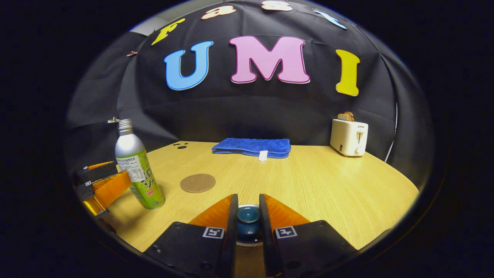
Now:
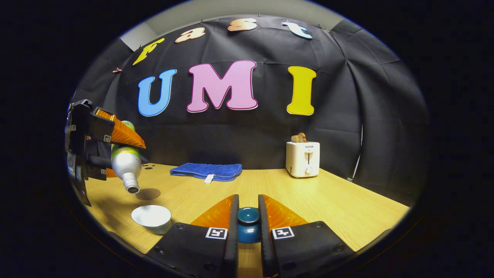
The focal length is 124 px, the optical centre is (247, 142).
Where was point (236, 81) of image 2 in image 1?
[286, 54]
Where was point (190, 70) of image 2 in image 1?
[230, 41]
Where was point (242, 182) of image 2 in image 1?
[299, 159]
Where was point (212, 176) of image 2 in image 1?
[265, 152]
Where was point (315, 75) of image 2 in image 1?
[359, 60]
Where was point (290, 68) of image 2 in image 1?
[337, 51]
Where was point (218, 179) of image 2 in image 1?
[273, 156]
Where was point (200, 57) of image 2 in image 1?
[240, 30]
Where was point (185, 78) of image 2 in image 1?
[226, 50]
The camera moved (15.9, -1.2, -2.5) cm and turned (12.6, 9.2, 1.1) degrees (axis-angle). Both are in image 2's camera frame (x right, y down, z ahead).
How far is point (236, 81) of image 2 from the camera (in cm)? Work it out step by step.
Match in image 1: (286, 54)
Lens distortion: too large to triangulate
Estimated depth ≈ 57.5 cm
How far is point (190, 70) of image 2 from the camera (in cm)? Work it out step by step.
Match in image 1: (230, 41)
Lens distortion: too large to triangulate
Estimated depth ≈ 54.6 cm
